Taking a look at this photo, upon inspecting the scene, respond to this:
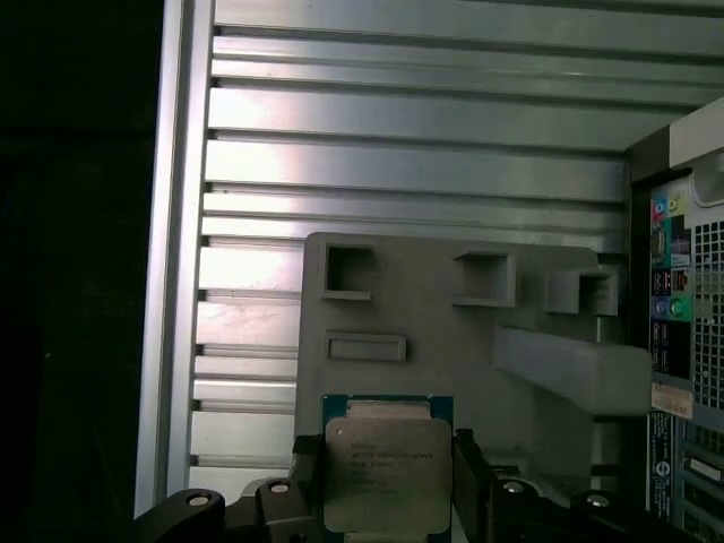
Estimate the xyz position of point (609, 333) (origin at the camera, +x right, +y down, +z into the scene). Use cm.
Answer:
(18.9, 4.3, 33.7)

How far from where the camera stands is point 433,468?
14.9 cm

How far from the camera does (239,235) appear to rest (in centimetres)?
33.2

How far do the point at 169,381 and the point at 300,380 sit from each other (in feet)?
0.318

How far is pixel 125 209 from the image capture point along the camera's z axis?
114.7 centimetres

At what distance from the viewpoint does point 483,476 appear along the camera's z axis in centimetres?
12.4

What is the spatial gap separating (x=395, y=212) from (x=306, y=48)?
14.2cm

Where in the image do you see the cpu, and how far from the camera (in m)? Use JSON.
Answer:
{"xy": [388, 465], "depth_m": 0.149}

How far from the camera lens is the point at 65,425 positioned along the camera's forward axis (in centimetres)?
112.6

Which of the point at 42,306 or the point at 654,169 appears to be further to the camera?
the point at 42,306

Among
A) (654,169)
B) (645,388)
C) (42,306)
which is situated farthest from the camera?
(42,306)

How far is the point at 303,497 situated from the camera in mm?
111

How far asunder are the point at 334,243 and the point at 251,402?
13.4 centimetres

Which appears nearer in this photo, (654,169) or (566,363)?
(566,363)

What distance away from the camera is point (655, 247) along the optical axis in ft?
1.035

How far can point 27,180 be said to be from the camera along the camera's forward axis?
44.76 inches

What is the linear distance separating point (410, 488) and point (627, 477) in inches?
10.57

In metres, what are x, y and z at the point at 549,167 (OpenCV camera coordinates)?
(0.145, -0.083, 0.341)
